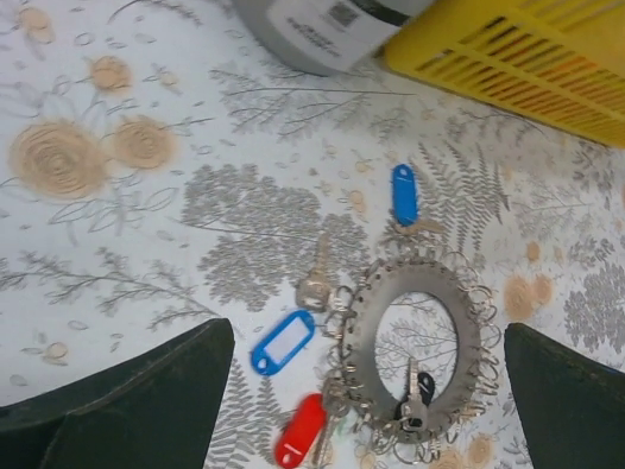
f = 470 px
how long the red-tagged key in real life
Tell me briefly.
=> The length of the red-tagged key is about 46 millimeters.
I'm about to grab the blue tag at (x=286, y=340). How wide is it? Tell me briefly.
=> The true width of the blue tag at (x=286, y=340) is 21 millimeters.
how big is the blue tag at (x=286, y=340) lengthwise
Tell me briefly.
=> The length of the blue tag at (x=286, y=340) is about 49 millimeters.
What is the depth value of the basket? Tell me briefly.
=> The camera sees the basket at a depth of 347 millimeters.
